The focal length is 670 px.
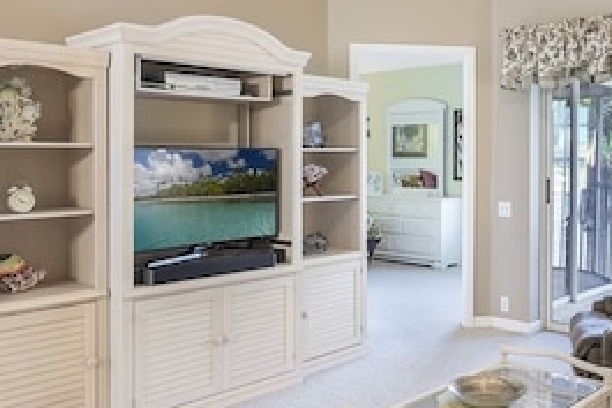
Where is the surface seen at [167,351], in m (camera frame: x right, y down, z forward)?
(-0.66, 0.73, 3.62)

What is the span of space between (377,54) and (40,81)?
7.96ft

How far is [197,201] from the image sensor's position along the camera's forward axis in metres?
3.84

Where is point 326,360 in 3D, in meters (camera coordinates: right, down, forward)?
(0.16, 1.00, 4.40)

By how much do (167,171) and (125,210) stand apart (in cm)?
35

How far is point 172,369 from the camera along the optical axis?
11.9 ft

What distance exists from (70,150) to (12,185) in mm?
314

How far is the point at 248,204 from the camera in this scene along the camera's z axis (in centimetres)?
406

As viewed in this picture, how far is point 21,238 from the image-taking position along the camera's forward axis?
3.70 metres

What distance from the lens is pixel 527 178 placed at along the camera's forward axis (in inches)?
191

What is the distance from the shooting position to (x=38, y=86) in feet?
12.1

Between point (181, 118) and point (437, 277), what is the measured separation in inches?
154

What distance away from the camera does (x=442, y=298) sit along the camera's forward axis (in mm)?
6182

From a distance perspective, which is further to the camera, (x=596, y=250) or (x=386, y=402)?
(x=596, y=250)

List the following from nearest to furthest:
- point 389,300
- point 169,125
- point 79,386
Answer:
1. point 79,386
2. point 169,125
3. point 389,300

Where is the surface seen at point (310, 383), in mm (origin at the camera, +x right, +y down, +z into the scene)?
(60, 1060, 4109)

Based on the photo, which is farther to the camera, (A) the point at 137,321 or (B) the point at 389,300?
(B) the point at 389,300

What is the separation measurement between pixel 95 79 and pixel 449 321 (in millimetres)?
3268

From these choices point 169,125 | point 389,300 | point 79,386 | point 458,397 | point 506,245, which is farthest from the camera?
point 389,300

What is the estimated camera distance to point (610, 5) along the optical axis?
4.28 m

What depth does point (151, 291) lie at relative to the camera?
3526 mm

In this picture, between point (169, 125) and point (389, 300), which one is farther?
point (389, 300)

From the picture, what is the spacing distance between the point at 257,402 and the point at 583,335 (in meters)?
1.80
